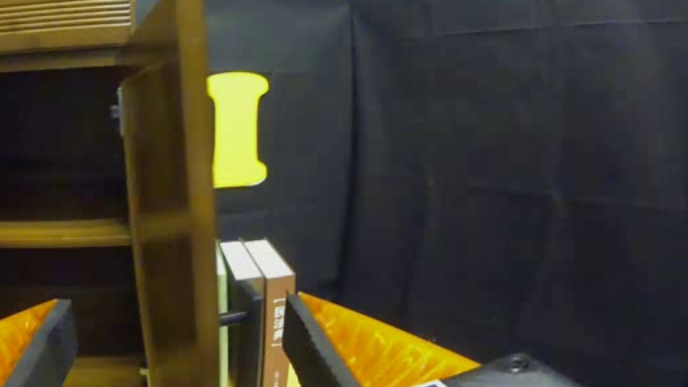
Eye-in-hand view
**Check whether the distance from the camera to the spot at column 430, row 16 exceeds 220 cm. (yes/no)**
no

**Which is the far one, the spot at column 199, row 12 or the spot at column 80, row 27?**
the spot at column 80, row 27

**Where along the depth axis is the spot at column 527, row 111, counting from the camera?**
around 87.1 cm

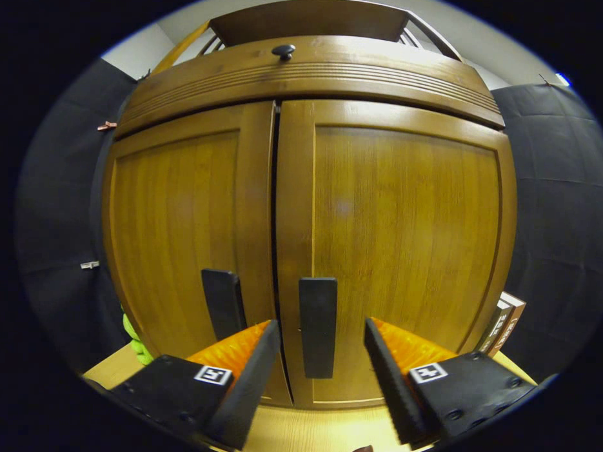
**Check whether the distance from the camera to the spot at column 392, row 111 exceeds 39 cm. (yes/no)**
no

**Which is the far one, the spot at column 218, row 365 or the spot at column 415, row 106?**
the spot at column 415, row 106

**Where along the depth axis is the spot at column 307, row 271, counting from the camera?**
around 18.3 cm

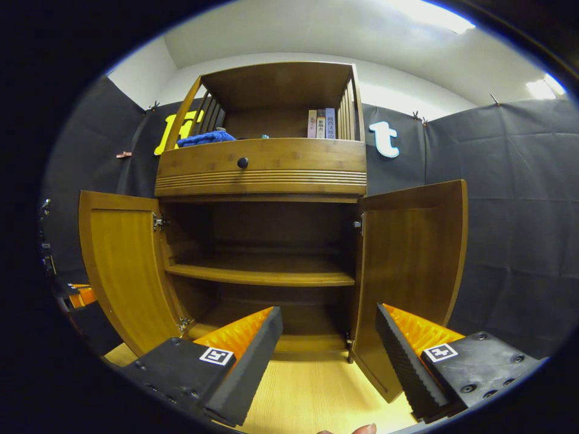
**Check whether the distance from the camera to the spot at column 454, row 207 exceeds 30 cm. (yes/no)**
no

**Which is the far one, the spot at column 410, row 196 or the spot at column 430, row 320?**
the spot at column 410, row 196

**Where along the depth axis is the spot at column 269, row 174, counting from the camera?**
around 43.0 cm

